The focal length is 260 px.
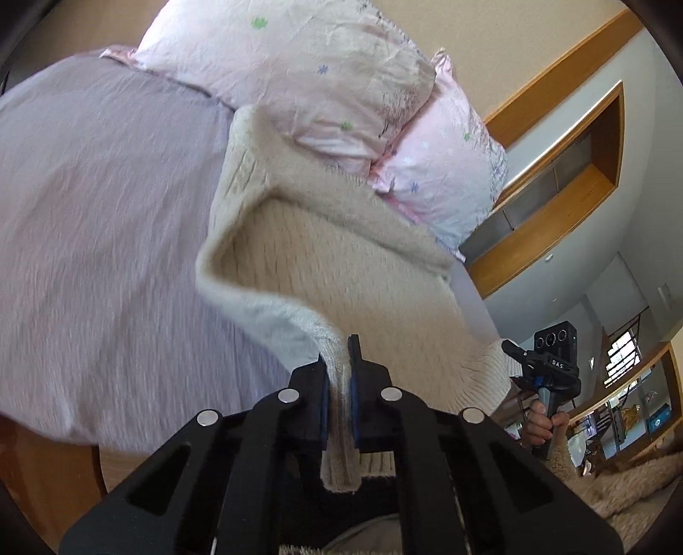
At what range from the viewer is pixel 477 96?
1.824 ft

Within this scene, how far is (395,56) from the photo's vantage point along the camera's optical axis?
1.179ft

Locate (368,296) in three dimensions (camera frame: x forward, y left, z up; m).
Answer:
(0.273, -0.029, -0.018)

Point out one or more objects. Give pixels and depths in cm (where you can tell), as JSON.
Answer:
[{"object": "bed", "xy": [107, 222]}, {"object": "pillows", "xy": [307, 77], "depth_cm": 32.3}]

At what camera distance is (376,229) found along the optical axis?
1.245 feet

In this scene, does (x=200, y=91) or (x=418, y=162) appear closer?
(x=200, y=91)

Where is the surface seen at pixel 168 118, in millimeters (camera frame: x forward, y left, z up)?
(211, 196, 182)

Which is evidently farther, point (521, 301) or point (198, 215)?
point (521, 301)

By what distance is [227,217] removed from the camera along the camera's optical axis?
0.17 meters

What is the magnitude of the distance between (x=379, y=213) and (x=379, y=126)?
0.20 m

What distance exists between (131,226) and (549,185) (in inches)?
83.02

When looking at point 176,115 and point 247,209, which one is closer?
point 247,209

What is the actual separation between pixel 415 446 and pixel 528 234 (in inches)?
81.71

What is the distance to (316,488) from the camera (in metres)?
0.12

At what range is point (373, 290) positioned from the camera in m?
0.29

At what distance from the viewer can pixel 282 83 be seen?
31.4 cm

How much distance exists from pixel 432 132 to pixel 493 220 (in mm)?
1454

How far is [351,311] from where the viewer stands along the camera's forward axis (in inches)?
9.34
